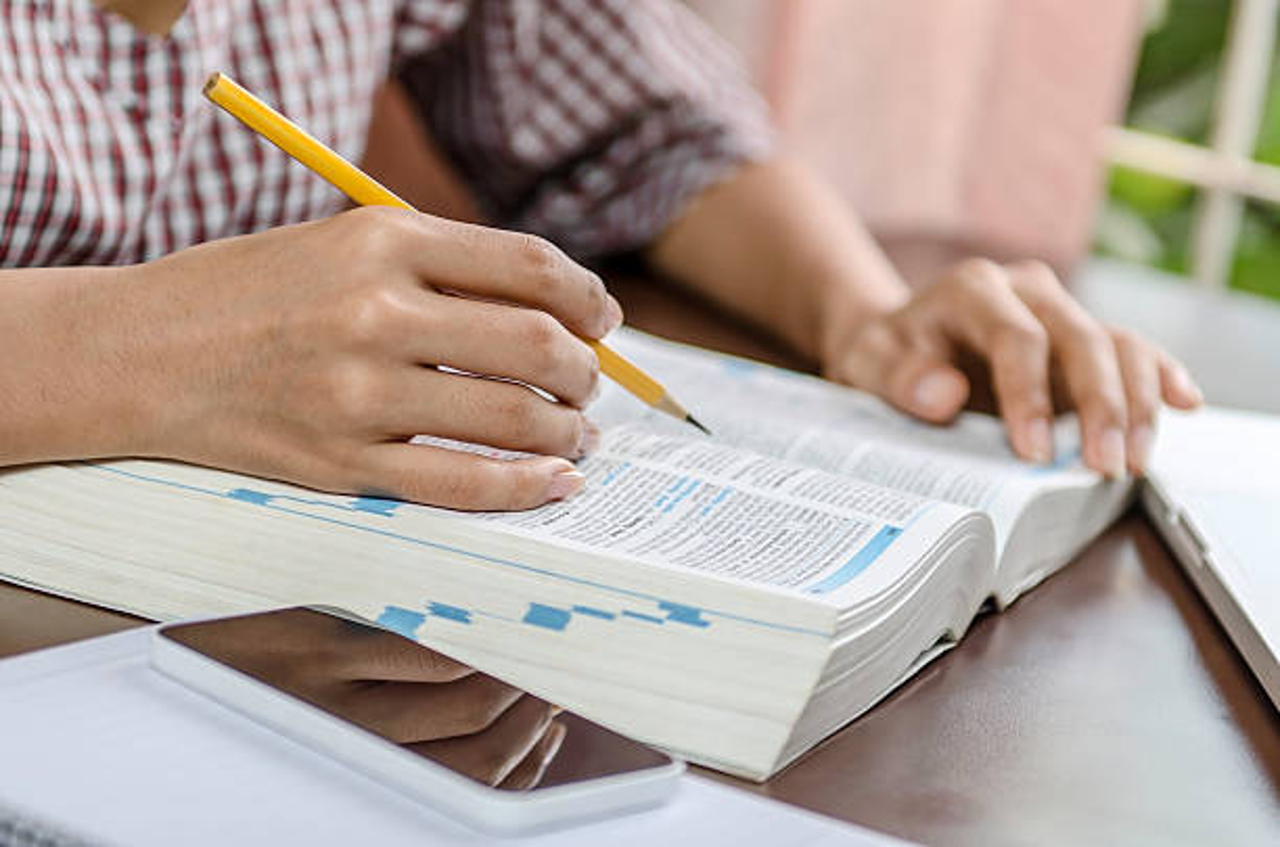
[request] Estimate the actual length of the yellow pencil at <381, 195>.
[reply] 170 mm
